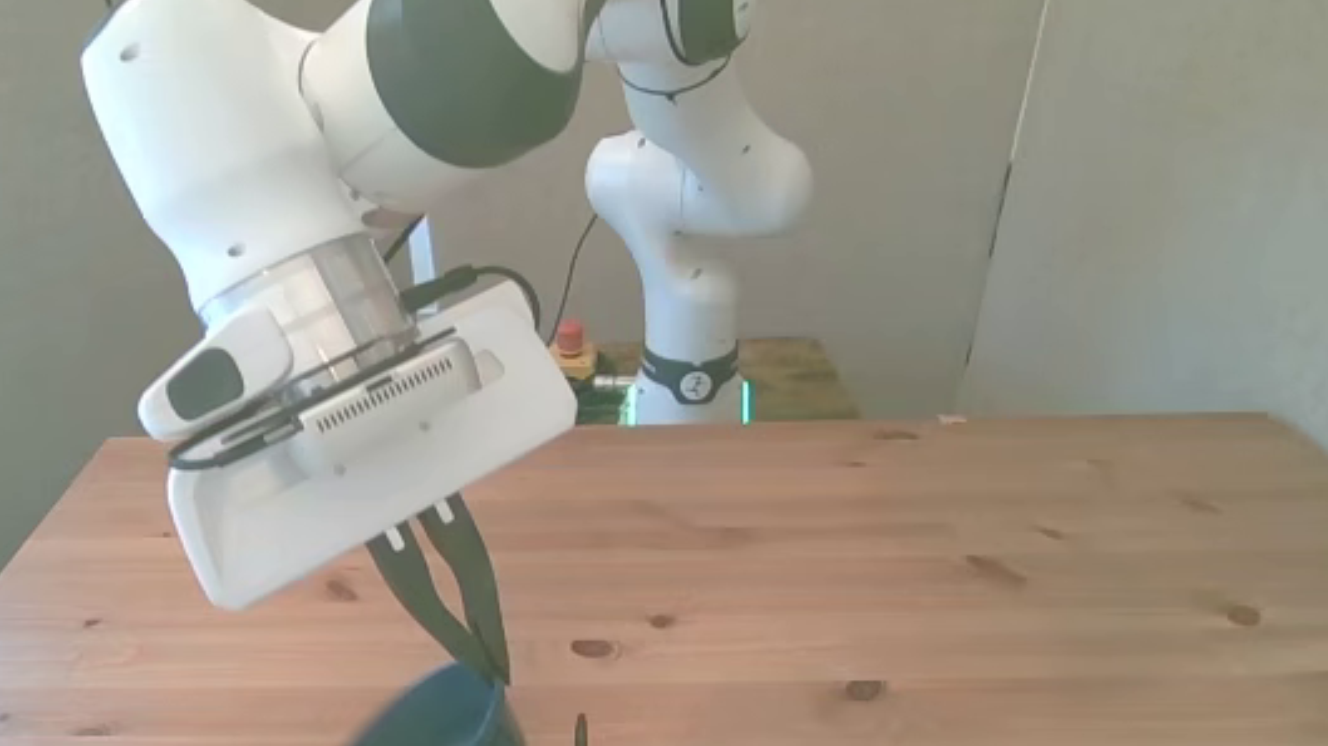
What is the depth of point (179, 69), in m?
0.40
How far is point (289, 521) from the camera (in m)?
0.44
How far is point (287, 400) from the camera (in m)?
0.44
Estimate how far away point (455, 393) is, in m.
0.47
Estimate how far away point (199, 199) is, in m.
0.41
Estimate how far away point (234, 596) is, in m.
0.43
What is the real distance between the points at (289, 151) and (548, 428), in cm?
17.2
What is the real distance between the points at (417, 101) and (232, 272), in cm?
10.6
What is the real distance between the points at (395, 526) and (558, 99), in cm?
20.6
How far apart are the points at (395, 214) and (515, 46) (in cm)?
11.3
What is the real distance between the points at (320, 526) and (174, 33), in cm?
21.1
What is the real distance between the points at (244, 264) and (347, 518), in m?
0.12
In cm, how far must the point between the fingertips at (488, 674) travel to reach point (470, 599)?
4.4
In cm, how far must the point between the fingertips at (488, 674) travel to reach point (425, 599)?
5.6
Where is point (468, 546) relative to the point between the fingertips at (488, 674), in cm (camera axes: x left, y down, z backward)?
0.9, -6.6, 1.8
